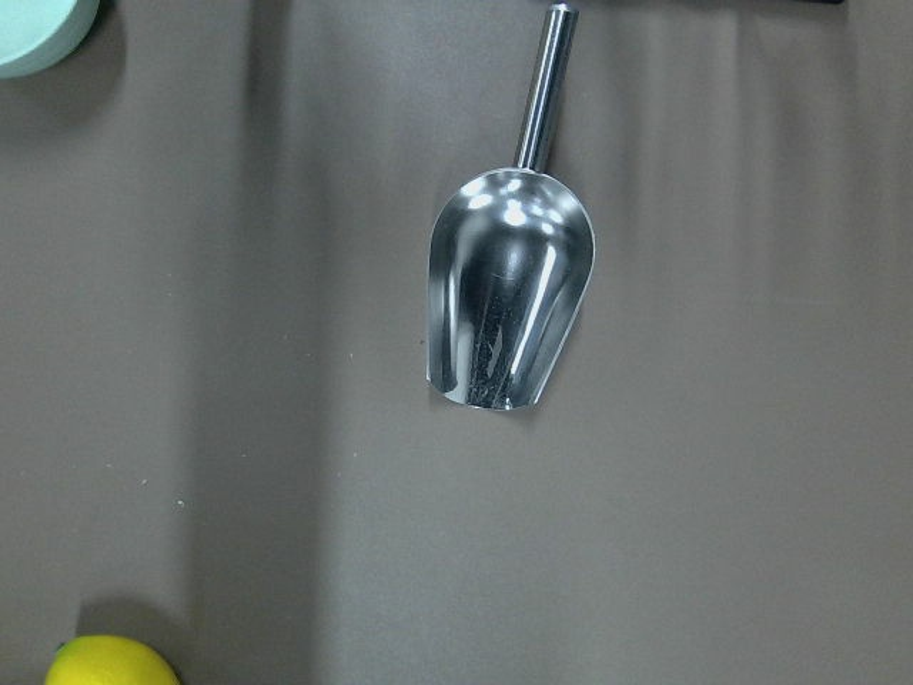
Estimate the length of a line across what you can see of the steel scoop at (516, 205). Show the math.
Actual span ≈ 8.1 cm
Edges: (447, 204), (584, 207)
Span in the image = √((584 - 447)² + (207 - 204)²) = 137 px
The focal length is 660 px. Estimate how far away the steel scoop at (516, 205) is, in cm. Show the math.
Distance = focal length × actual span / span in the image = 660 × 8.1 / 137 = 39.0 cm
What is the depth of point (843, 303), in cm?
43.6
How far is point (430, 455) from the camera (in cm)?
42.6
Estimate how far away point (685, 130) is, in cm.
43.3
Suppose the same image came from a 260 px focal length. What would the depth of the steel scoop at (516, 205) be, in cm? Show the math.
Distance = focal length × actual span / span in the image = 260 × 8.1 / 137 = 15.4 cm
